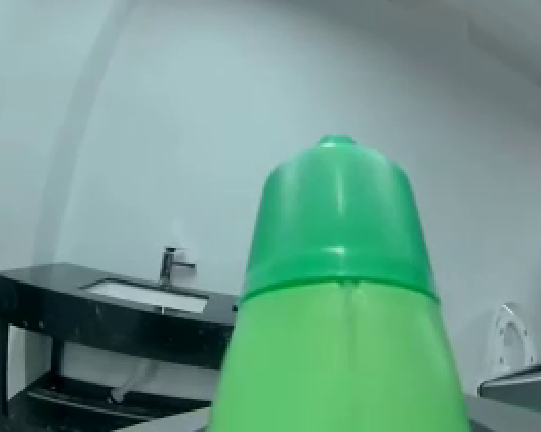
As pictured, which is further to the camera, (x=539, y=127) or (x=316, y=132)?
(x=539, y=127)

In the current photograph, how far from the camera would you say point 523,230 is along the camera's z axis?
1622 mm

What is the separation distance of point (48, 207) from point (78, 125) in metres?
0.382

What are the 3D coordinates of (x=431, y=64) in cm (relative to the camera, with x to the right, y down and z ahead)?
(92.8, -92.8, 159.4)

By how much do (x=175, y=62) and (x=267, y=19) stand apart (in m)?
0.522

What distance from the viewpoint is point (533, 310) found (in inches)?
63.26

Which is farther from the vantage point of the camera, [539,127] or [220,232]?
[539,127]

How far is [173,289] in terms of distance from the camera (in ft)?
4.166

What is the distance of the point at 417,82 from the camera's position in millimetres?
1570

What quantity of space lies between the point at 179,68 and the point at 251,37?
0.387 metres

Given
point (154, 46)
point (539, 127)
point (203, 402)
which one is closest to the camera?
point (203, 402)

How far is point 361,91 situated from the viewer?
152.0cm

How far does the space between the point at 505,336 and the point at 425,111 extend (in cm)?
141.2

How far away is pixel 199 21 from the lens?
1.441 m

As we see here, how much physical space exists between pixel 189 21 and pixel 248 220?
3.434 ft

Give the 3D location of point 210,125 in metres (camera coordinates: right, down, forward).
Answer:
(-0.283, -0.416, 1.420)

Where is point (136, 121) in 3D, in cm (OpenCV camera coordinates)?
(-62.1, -43.2, 138.0)

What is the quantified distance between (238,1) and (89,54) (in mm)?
789

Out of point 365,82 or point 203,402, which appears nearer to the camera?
point 203,402

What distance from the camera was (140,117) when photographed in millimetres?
1384

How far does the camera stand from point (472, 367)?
59.34 inches

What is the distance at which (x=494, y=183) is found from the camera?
5.262 feet

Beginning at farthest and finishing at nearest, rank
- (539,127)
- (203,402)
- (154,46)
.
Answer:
(539,127) → (154,46) → (203,402)
